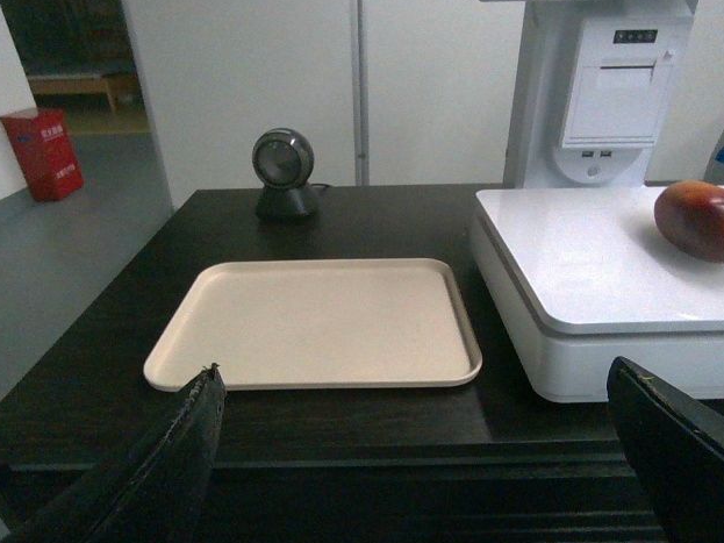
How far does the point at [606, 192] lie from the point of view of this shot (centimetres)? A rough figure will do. 55
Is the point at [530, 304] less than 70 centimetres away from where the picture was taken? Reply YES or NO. YES
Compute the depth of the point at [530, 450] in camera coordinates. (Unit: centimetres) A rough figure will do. 35
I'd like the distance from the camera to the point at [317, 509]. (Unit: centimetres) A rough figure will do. 37
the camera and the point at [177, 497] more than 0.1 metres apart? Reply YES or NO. NO
